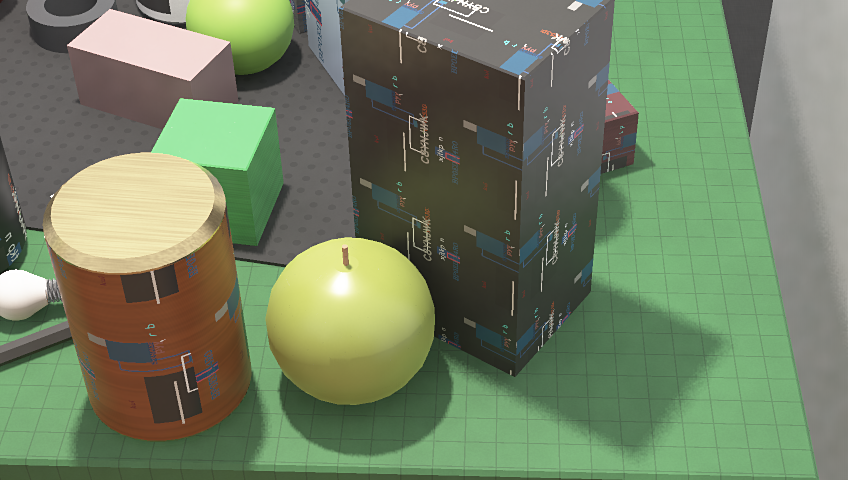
- distance from camera to pixel column 472, row 93? [mm]
- It's roughly 546 mm from the lens.
- Measured from the camera, is the can at column 151, row 294 farther than the bulb at column 25, row 294?
- No.
- How far off is the box at column 481, row 156 from whoever took this picture? [mm]
- The depth is 564 mm.
